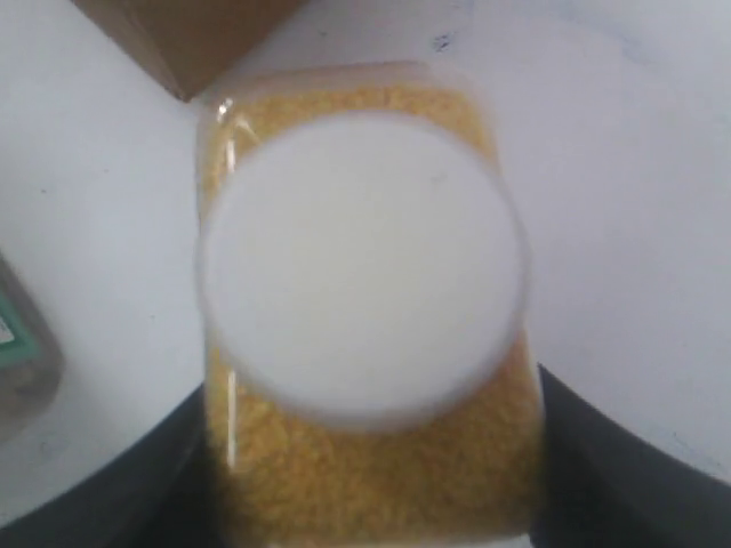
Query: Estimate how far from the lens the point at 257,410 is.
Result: 8.5 cm
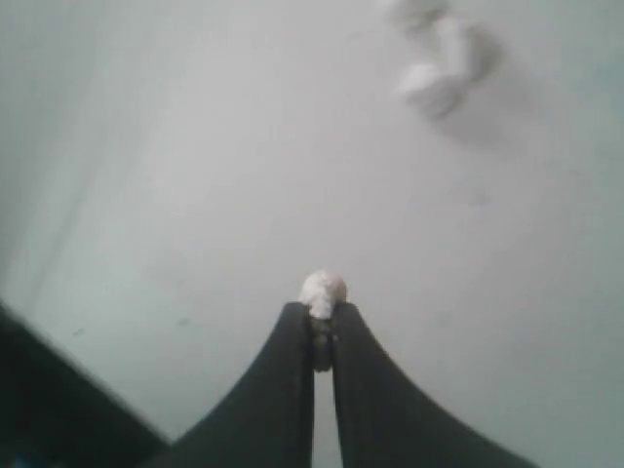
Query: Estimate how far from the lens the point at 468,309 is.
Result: 20.8 cm
